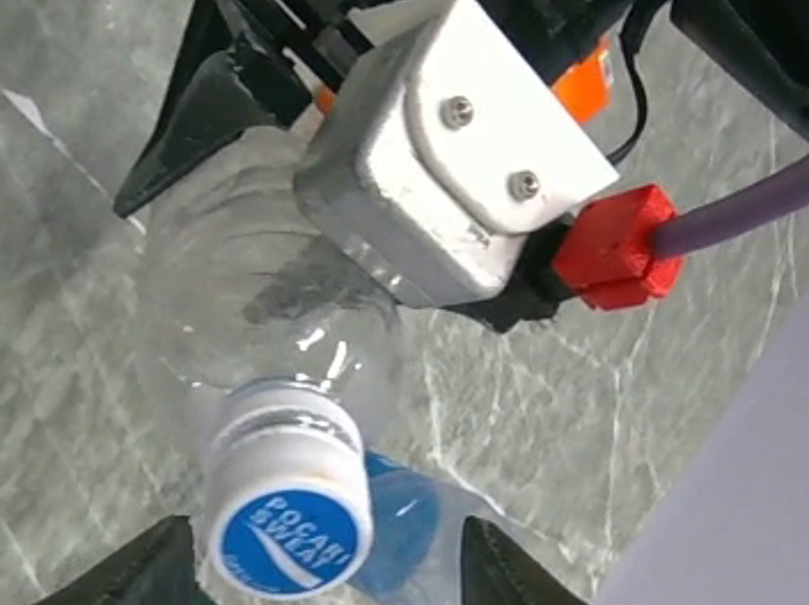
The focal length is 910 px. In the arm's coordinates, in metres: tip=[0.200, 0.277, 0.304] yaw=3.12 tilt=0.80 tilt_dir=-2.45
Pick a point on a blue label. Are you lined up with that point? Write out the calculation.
Blue label: pixel (289, 541)
Where the gripper would land if lowered vertically: (297, 521)
Offset right in the picture ≈ 0.000 m
Offset up in the picture ≈ -0.004 m
Picture right, in the arm's axes = (cos(yaw), sin(yaw)) = (cos(3.12), sin(3.12)) = (-1.000, 0.022)
Picture up, in the arm's axes = (-sin(yaw), cos(yaw)) = (-0.022, -1.000)
Move = offset right × picture right + offset up × picture up = 0.000 × (-1.000, 0.022) + (-0.004) × (-0.022, -1.000) = (0.000, 0.004) m
New position = tip + move = (0.200, 0.277) + (0.000, 0.004) = (0.200, 0.281) m
Length of the move = √(0.000² + 0.004²) = 0.004 m
Lined up (within 0.02 m)? 0.004 < 0.02, so yes
